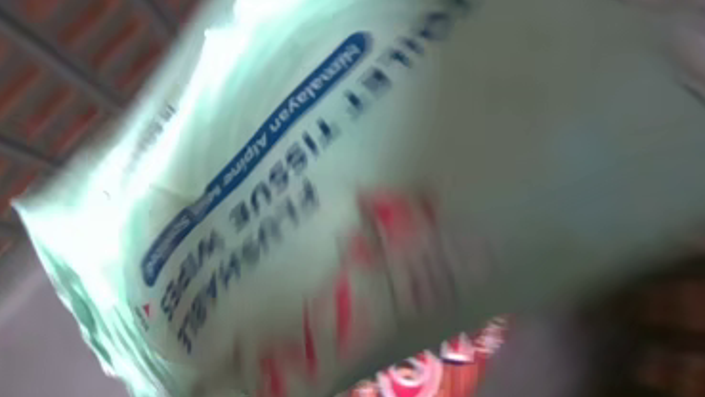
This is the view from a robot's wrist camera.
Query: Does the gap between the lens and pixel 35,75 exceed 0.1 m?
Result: Yes.
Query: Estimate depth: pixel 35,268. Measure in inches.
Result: 11.0 in.
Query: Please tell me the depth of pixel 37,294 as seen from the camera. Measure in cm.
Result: 28.0 cm.
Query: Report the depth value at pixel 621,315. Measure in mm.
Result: 281 mm.
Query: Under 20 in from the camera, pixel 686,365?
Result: Yes.
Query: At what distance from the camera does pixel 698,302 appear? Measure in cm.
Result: 23.8 cm.
